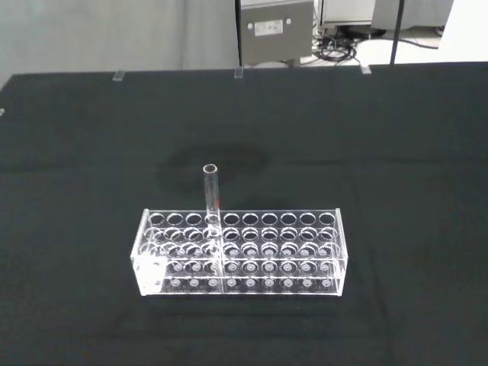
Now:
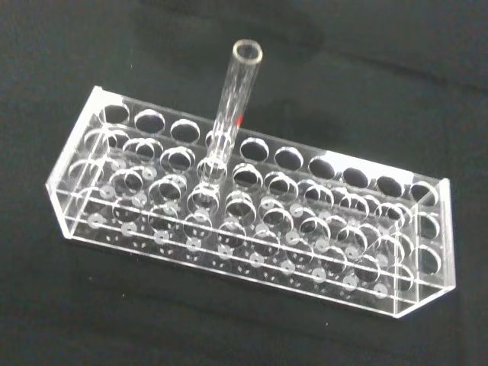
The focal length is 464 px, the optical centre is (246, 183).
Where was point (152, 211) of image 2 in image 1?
[186, 263]
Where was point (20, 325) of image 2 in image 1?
[128, 341]
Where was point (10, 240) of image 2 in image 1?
[114, 302]
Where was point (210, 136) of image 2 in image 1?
[206, 218]
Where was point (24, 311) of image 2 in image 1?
[129, 334]
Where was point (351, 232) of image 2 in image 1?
[299, 252]
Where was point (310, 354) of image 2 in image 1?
[292, 324]
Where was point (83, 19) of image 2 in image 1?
[128, 183]
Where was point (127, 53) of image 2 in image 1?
[157, 194]
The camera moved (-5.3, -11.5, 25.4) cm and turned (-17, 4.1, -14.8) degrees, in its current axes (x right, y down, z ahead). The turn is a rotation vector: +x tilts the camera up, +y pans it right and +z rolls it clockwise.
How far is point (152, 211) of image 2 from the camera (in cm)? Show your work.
In image 1: (186, 263)
Lens distortion: small
Corrected for the turn = (186, 263) rotated by (17, -4.1, 14.8) degrees = (151, 103)
Disparity in y = 103 - 211 = -108 px
Pixels from centre = 103 - 183 = -80 px
Depth = (focal length * move down - pixels from centre * move ahead) / disparity = (464 * (-11.5) - (-80) * 25.4) / (-108) = (-5336 - (-2032)) / (-108) = -3304 / (-108) = 30.6 cm
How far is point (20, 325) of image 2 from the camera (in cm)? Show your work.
In image 1: (128, 341)
Lens distortion: small
Corrected for the turn = (128, 341) rotated by (17, -4.1, 14.8) degrees = (80, 163)
Disparity in y = 163 - 325 = -162 px
Pixels from centre = 163 - 183 = -20 px
Depth = (focal length * move down - pixels from centre * move ahead) / disparity = (464 * (-11.5) - (-20) * 25.4) / (-162) = (-5336 - (-508)) / (-162) = -4828 / (-162) = 29.8 cm
